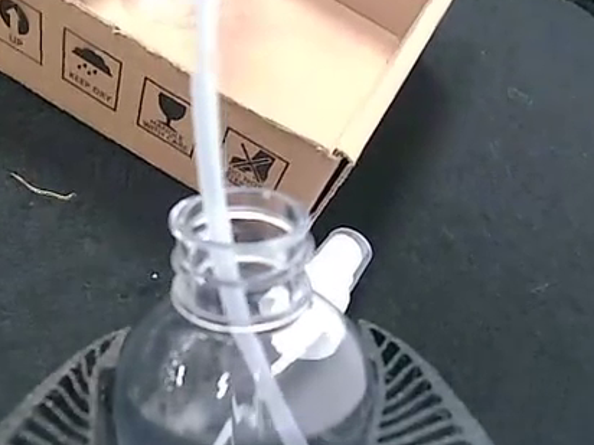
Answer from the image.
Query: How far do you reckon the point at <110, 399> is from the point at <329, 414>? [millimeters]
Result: About 38 millimeters
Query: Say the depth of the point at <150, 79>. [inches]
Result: About 8.2 inches
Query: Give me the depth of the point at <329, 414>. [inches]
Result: About 4.1 inches
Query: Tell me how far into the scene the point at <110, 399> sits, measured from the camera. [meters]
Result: About 0.111 meters
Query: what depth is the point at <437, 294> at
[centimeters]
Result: About 24.2 centimeters
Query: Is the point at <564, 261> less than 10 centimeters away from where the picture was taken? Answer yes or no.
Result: No
